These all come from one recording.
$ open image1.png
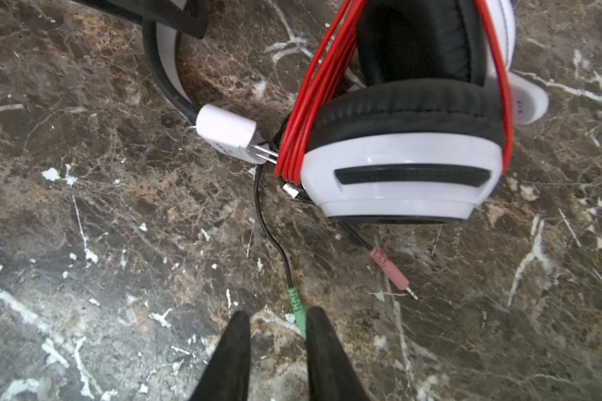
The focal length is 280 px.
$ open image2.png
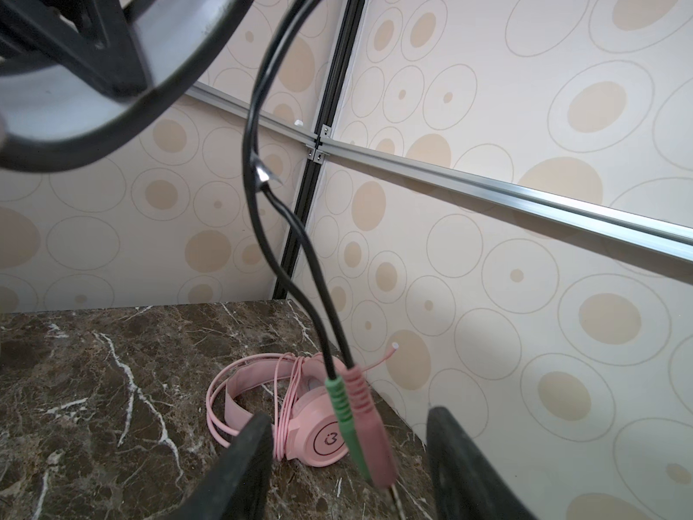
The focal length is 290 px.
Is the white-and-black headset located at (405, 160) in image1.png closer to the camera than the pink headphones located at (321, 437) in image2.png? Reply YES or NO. YES
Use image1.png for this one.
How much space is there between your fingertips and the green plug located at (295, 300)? 9.2 cm
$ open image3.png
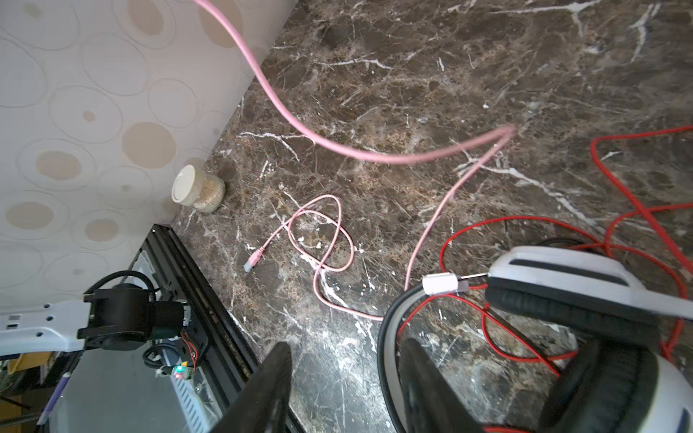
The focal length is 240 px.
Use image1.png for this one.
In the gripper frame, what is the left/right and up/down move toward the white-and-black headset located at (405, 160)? right by 5.1 cm / up by 4.1 cm
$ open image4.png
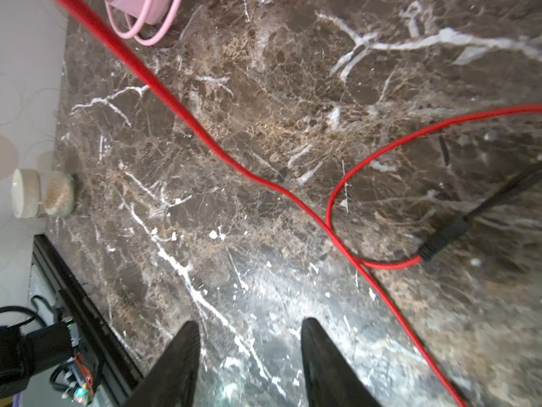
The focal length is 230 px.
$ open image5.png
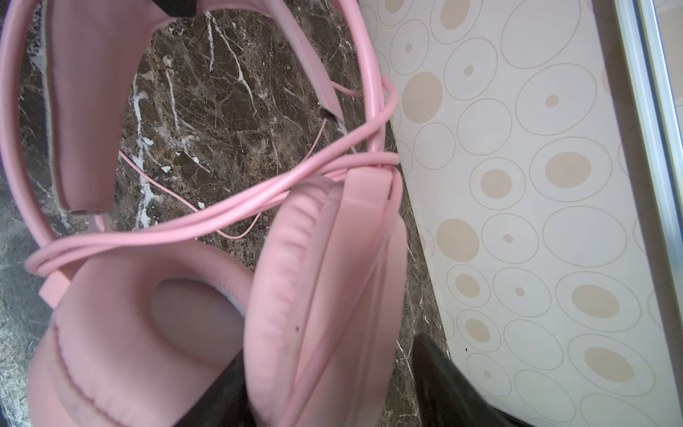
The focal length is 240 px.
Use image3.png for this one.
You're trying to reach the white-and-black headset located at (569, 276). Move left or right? right
